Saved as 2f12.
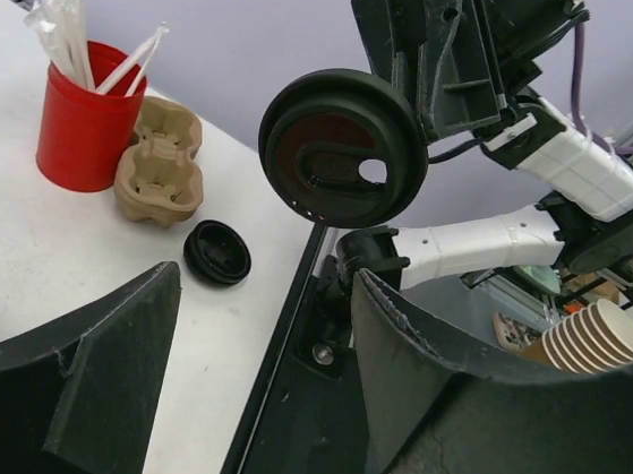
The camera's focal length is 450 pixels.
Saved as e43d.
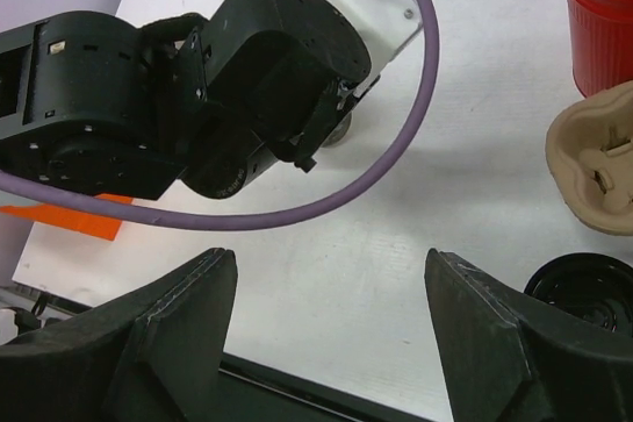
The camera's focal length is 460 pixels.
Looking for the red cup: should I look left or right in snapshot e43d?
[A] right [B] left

[A] right

